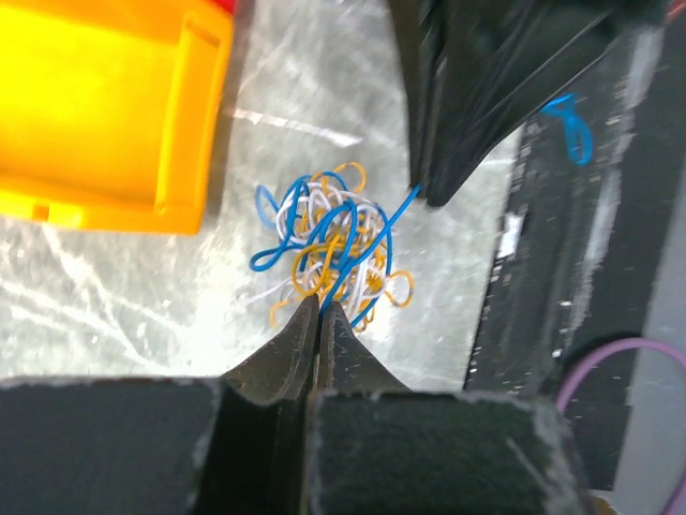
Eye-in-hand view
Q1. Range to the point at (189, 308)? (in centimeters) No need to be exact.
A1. The camera is separated from the point at (189, 308) by 27 centimeters.

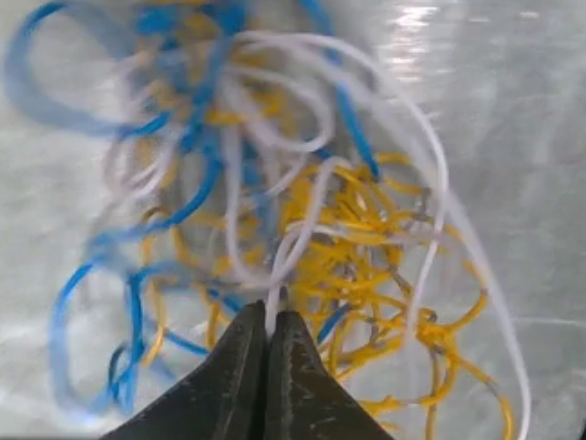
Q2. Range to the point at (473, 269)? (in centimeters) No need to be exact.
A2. The camera is separated from the point at (473, 269) by 19 centimeters.

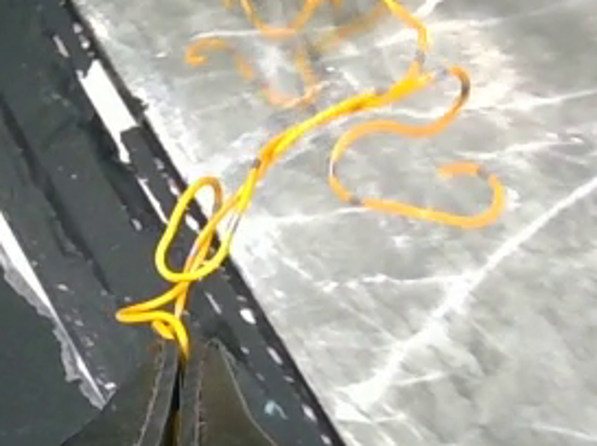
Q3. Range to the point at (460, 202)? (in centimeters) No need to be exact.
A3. The camera is separated from the point at (460, 202) by 29 centimeters.

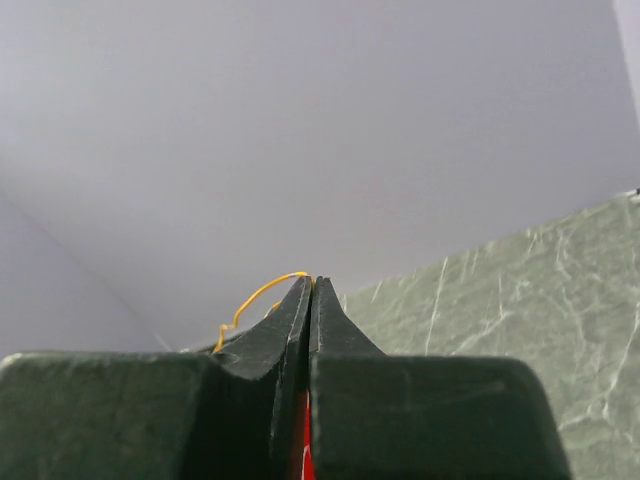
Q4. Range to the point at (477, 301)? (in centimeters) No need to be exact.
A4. The camera is separated from the point at (477, 301) by 67 centimeters.

